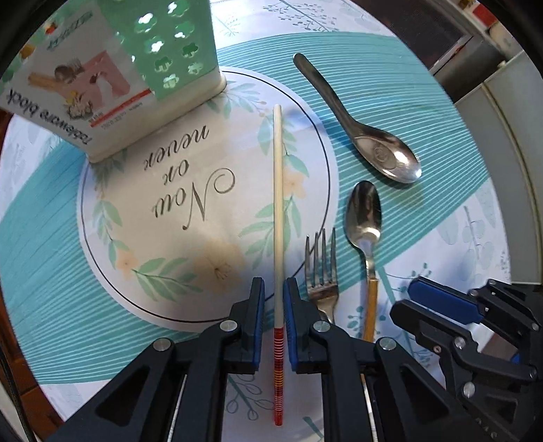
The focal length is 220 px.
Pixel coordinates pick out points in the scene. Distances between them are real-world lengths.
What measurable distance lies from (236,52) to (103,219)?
18.5cm

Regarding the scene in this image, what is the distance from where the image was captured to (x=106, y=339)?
11.4 centimetres

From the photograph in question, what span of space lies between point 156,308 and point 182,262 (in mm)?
39

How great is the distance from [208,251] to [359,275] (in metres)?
0.102

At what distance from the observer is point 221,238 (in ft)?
0.433

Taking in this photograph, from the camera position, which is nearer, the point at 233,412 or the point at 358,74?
the point at 233,412

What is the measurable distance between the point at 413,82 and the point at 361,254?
0.214 metres

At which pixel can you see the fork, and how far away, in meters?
(321, 270), 0.134 meters

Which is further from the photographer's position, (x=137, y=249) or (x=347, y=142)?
(x=347, y=142)

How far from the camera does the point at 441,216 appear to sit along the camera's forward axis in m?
0.149

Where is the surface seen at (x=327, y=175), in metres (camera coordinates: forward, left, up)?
(0.143, -0.039, 0.032)

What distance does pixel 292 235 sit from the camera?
0.136m

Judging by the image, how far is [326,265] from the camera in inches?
5.30

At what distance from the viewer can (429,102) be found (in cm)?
16.8

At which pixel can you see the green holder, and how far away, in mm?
(173, 63), 91 mm

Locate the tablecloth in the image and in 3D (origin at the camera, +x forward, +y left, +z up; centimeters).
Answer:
[428,116], at (16.4, -16.7, 11.4)

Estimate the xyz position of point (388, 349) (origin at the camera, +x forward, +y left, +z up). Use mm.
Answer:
(62, -44, -47)

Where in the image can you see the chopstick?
(278, 211)

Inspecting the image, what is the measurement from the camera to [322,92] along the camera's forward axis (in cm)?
11.6

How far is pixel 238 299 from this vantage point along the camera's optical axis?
5.03 inches
